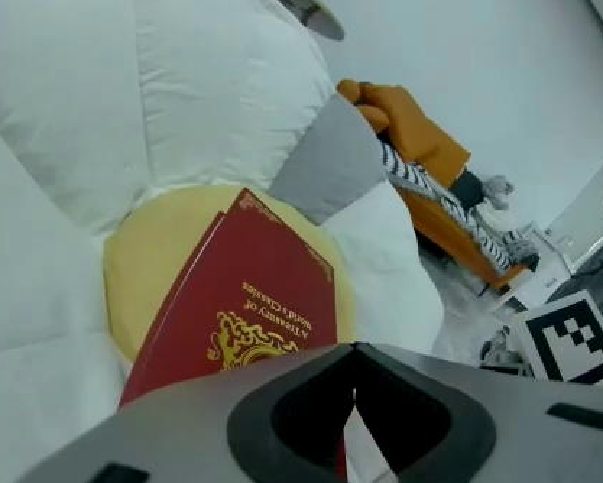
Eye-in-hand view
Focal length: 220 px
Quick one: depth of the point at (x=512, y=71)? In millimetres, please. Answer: about 872 millimetres
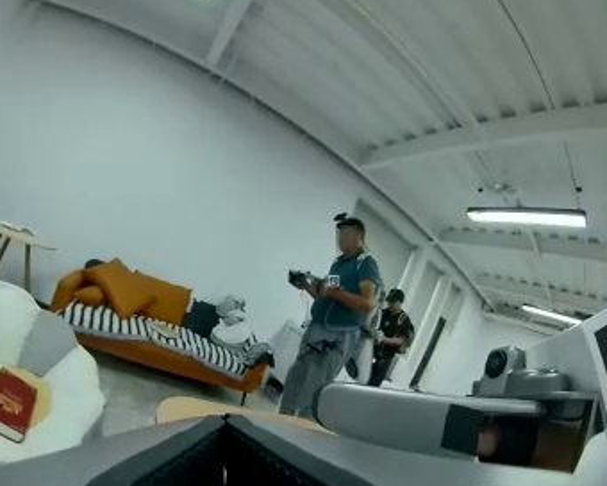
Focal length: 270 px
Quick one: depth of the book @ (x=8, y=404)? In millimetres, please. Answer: about 443 millimetres
